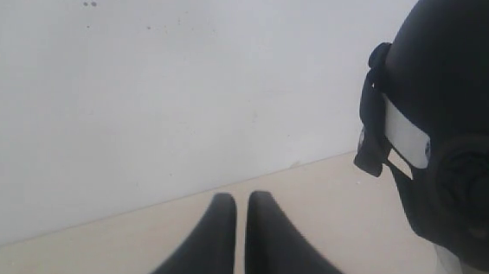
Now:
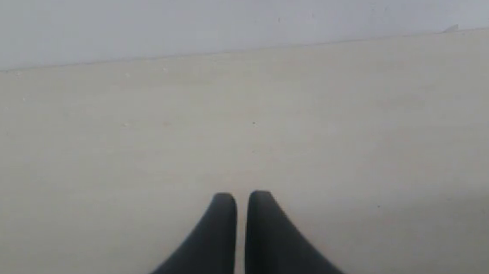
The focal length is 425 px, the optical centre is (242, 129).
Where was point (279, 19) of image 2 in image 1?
[141, 186]
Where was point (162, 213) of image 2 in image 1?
out of view
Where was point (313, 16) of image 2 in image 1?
[175, 178]
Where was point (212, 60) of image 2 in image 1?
[75, 242]
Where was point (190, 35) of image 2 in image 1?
[47, 219]
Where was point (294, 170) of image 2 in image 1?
out of view
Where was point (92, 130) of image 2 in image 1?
out of view
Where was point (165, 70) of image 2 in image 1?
[20, 266]
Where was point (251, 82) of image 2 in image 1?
[120, 269]
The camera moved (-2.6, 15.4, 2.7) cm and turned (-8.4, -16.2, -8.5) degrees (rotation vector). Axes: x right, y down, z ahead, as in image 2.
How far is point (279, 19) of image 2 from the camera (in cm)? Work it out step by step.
Same point in image 1: (141, 186)
Lens distortion: small
Corrected for the turn = (141, 186) rotated by (8.4, 16.2, 8.5) degrees = (261, 116)
Disparity in y = 116 - 19 = 97 px
Pixels from centre = 116 - 129 = -13 px
Depth = (focal length · move down - pixels from centre · move ahead) / disparity = (425 · 15.4 - (-13) · 2.7) / 97 = (6545 - (-35.1)) / 97 = 6580.1 / 97 = 67.8 cm
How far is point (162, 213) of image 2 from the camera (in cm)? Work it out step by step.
Same point in image 1: out of view, so can't triangulate
Estimated depth ≈ 39.3 cm
